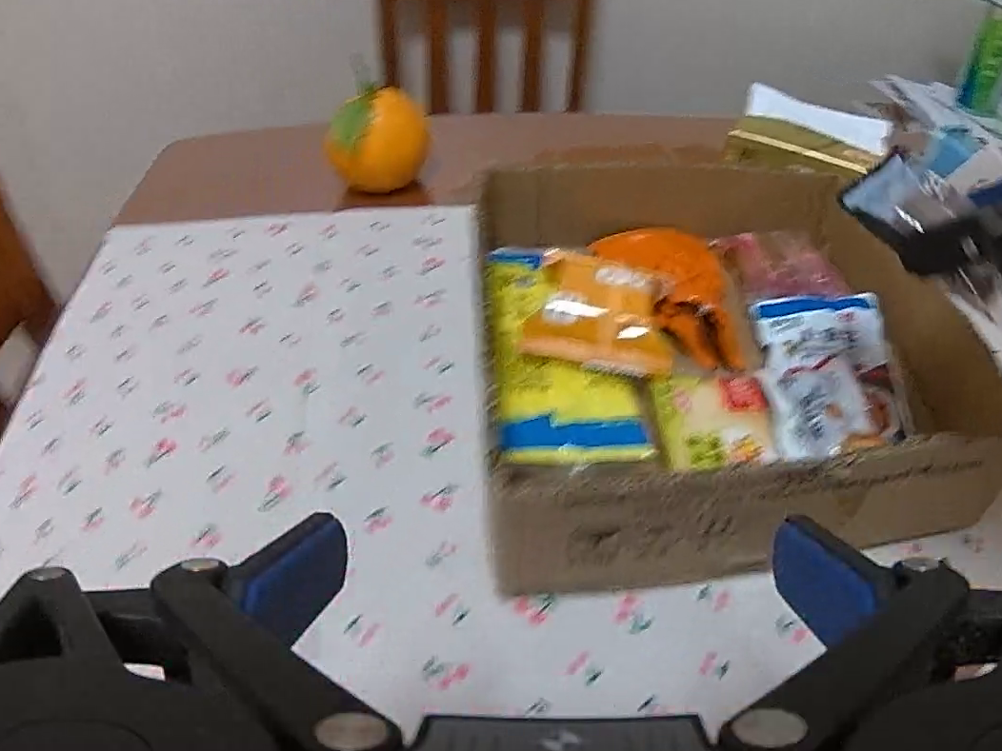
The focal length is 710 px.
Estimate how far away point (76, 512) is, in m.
0.294
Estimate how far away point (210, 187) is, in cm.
53.5
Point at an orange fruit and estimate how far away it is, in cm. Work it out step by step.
Location: (380, 138)
Edges: (337, 173), (421, 110)
Apparent size = sqrt((421 - 337)^2 + (173 - 110)^2) = 105 px
Real size: about 7.9 cm
Distance = focal length * real size / apparent size = 710 * 7.9 / 105 = 53.4 cm
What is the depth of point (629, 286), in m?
0.356
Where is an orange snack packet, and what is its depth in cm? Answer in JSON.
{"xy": [597, 319], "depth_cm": 34.1}
